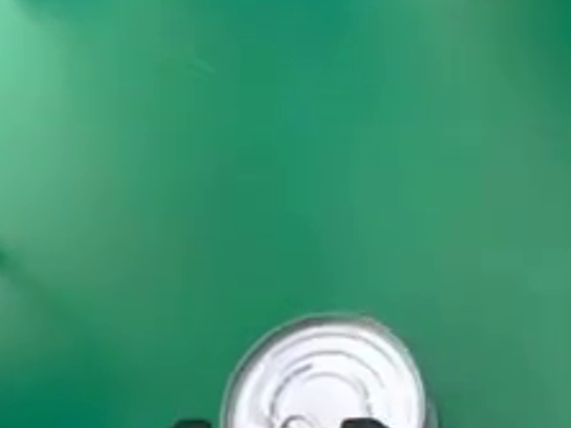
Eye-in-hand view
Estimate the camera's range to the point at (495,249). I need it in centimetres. It's 37.5 cm away.
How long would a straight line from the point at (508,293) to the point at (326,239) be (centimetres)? Straight line: 9.1 cm.
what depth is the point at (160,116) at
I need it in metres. Depth: 0.493 m.
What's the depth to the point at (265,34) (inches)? Its depth is about 19.4 in.
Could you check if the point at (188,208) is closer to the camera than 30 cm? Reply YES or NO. NO
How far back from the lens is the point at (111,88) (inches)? Somewhere near 20.5 in.
